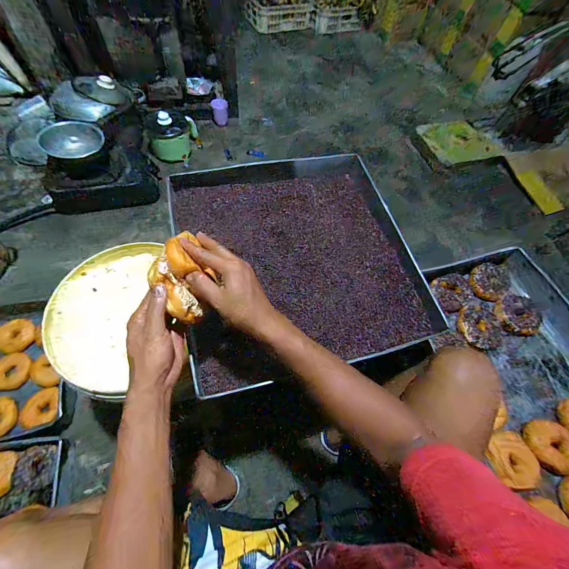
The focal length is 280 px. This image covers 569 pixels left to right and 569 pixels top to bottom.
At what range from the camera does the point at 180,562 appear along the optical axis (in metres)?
0.388

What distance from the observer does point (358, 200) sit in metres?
0.656

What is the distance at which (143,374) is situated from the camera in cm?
32.7

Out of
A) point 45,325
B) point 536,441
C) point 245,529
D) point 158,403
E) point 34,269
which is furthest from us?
point 34,269

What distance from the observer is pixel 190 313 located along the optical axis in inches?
14.50

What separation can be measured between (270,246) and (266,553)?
502mm

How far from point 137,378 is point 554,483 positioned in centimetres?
78.4

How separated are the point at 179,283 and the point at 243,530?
0.421 m

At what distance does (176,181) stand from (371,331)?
1.739 ft

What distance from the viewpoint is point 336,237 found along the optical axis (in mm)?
623

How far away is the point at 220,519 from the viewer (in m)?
0.471

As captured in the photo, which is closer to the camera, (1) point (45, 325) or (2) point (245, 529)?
(2) point (245, 529)

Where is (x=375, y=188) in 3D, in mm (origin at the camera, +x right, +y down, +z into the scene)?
(206, -217, 639)

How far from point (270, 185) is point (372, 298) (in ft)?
1.185

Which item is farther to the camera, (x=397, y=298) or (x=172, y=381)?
(x=397, y=298)

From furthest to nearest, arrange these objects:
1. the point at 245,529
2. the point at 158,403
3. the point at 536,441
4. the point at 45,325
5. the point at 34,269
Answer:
1. the point at 34,269
2. the point at 536,441
3. the point at 45,325
4. the point at 245,529
5. the point at 158,403

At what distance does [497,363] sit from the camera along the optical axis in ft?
2.129

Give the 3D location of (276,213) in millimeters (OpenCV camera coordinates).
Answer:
(-19, -165, 650)

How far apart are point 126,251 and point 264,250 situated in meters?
0.316

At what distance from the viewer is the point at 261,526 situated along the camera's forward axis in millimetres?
466

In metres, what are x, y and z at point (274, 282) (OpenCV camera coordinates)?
(-0.020, -0.004, 0.558)

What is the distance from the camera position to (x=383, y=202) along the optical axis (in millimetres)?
623

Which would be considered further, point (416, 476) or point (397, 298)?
point (397, 298)
